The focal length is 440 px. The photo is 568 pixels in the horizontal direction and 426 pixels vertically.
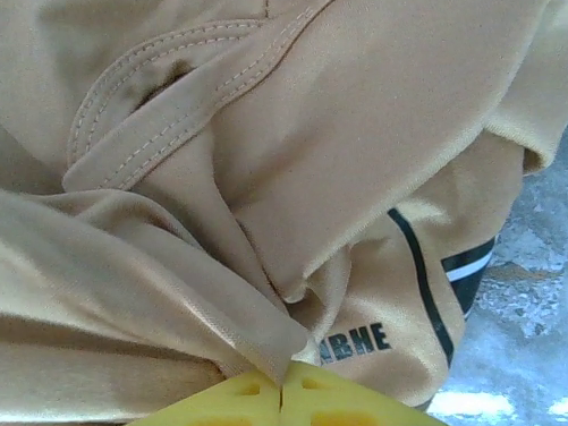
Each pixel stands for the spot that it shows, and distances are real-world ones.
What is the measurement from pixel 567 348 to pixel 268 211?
8.9 cm

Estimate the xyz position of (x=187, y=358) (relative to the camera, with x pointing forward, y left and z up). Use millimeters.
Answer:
(87, 19, -29)

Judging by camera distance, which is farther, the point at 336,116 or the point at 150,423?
the point at 336,116

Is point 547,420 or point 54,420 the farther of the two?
point 547,420

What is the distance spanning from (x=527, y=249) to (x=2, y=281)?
0.405ft

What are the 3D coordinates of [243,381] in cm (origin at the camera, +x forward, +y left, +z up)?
(7.7, 0.7, -3.0)

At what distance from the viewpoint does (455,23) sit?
0.312 feet

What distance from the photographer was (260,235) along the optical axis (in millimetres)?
114

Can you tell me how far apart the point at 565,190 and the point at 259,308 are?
0.086 meters

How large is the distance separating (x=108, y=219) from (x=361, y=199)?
5.7cm

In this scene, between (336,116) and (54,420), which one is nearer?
(54,420)

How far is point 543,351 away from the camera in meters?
0.122

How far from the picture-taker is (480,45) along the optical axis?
0.092 meters

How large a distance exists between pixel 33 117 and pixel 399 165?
3.76 inches

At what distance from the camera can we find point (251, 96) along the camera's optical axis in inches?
4.67

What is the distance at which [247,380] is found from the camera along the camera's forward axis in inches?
3.06

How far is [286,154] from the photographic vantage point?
0.114m

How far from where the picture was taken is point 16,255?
76mm

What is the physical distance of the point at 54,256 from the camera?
0.255ft

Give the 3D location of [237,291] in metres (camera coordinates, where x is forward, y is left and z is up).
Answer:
(0.088, 0.009, -0.016)

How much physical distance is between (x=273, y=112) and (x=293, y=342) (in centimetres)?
6.0
